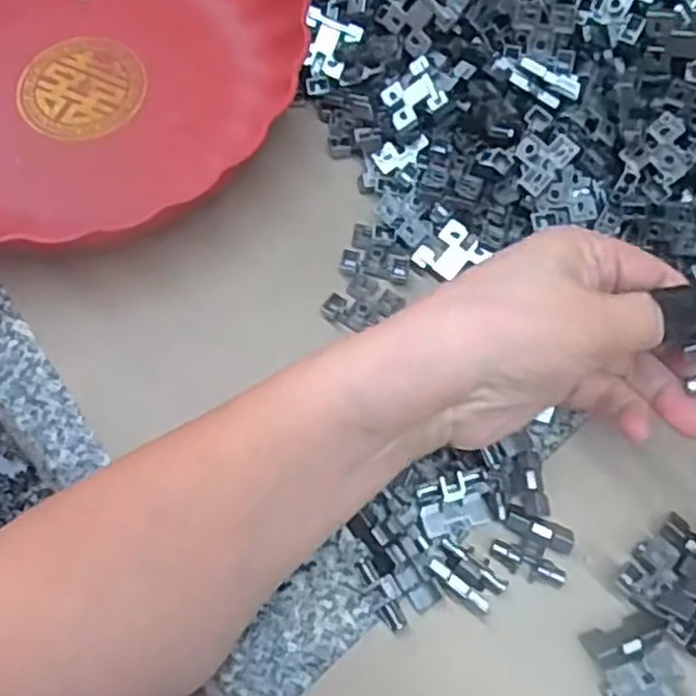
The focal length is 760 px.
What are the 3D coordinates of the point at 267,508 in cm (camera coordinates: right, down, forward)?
(-2.8, 5.5, 26.1)

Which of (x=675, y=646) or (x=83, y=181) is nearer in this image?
(x=675, y=646)

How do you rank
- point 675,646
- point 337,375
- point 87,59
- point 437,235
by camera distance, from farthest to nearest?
1. point 87,59
2. point 437,235
3. point 675,646
4. point 337,375

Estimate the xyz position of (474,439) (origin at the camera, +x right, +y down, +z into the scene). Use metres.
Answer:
(0.044, 0.032, 0.275)

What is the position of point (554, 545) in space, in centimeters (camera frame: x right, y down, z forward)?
(8.3, 8.0, 31.8)

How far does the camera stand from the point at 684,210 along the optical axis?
351 mm

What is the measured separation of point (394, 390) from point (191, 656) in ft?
0.425

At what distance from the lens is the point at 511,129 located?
35.7 cm

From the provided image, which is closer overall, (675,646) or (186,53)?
(675,646)

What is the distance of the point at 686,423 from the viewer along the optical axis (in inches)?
11.04

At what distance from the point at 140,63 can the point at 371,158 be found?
14.6 cm

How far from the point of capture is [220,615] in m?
0.279

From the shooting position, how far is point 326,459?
25.9 centimetres

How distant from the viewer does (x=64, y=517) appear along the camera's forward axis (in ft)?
0.892

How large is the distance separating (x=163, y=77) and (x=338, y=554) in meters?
0.275

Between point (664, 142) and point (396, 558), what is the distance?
0.222 metres

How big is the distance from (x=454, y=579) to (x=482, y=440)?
0.225ft

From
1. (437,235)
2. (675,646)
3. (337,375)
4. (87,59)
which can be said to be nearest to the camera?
(337,375)

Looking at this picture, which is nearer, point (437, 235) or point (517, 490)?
point (517, 490)

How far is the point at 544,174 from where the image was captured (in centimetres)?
34.9

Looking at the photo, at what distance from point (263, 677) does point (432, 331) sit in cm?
15.8

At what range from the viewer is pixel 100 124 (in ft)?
1.313

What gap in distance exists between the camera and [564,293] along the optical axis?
0.255 m
